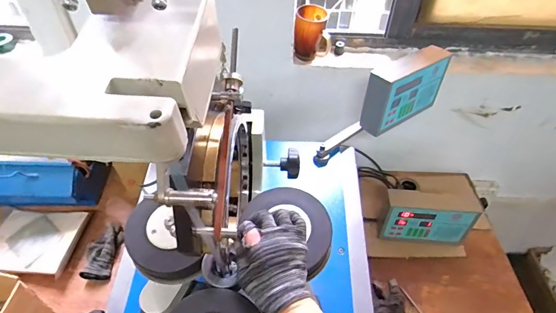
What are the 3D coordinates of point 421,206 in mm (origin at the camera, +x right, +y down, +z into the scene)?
(360, 125, 881)

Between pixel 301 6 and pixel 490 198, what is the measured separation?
2.884ft

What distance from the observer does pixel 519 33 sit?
2.979ft

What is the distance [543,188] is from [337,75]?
88.1 centimetres

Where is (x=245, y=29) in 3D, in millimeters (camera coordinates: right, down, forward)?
(-79, -306, 848)

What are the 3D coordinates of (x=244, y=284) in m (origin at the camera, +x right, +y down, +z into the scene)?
(-0.042, 0.157, 0.430)

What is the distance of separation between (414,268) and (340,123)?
433 mm

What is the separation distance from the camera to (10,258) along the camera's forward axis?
90.7 cm

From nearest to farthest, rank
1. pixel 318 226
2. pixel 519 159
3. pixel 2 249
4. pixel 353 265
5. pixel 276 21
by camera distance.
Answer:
pixel 318 226
pixel 353 265
pixel 276 21
pixel 2 249
pixel 519 159

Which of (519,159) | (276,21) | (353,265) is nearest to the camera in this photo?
(353,265)

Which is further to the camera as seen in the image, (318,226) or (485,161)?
(485,161)

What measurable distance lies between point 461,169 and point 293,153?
28.59 inches

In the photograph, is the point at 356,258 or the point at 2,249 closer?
the point at 356,258

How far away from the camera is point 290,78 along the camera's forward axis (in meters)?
0.918

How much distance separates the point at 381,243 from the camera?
97.6 centimetres

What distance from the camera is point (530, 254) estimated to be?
146.7cm

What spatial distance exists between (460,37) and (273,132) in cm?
56.1

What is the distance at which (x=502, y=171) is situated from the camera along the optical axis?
1145mm

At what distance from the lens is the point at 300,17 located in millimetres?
826

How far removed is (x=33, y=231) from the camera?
95.2 cm

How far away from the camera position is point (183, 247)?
40.4 cm

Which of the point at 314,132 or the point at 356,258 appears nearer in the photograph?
the point at 356,258

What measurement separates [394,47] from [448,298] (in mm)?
651
